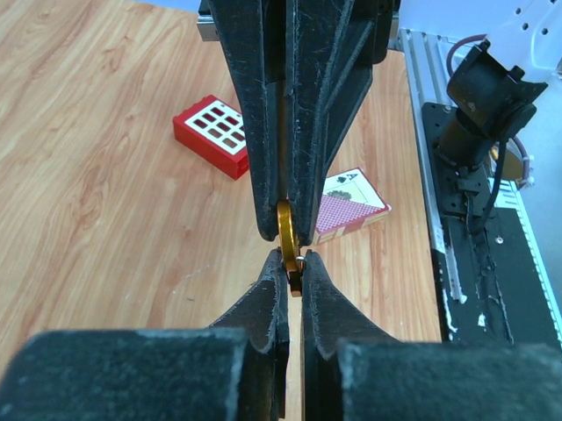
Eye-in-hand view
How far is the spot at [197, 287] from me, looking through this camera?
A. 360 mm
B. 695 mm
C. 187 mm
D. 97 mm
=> A
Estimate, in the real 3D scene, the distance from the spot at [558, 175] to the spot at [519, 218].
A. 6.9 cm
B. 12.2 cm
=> B
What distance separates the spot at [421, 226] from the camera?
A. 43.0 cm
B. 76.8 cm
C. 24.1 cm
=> A
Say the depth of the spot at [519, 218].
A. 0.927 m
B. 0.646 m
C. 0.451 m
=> C
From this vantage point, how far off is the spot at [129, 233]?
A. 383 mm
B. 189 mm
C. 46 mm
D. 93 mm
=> A
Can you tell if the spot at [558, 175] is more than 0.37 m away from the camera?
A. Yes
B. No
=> A
